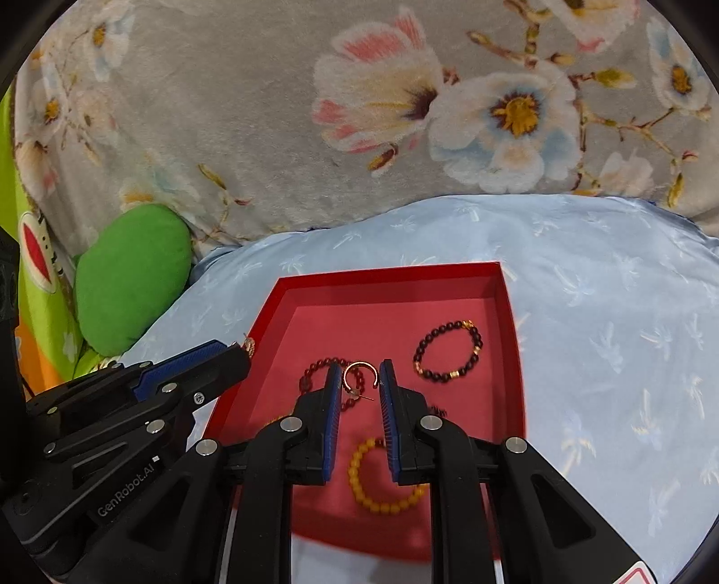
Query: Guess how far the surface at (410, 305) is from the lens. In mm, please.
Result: About 292 millimeters
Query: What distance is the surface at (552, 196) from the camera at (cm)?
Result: About 31.5 centimeters
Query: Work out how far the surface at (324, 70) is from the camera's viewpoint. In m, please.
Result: About 0.244 meters
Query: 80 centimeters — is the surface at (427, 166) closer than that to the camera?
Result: Yes
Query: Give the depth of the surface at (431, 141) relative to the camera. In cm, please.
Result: About 31.7 centimeters
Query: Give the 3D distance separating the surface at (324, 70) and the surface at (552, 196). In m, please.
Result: About 0.353 meters
